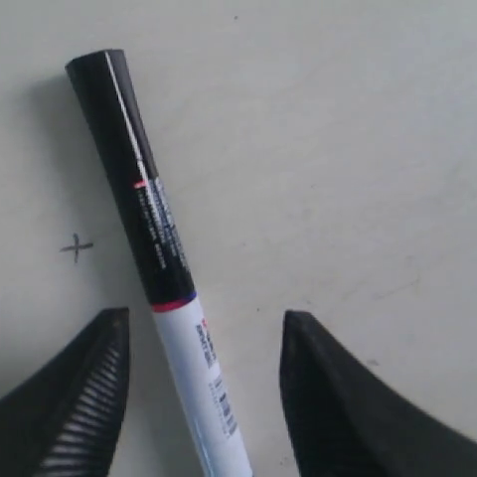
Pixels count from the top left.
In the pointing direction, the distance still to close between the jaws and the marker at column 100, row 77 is 3.6cm.
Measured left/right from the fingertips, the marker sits 3.0cm left.
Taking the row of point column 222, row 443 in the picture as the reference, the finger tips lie above it.
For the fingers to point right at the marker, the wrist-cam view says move up.
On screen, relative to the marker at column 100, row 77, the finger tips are lower.
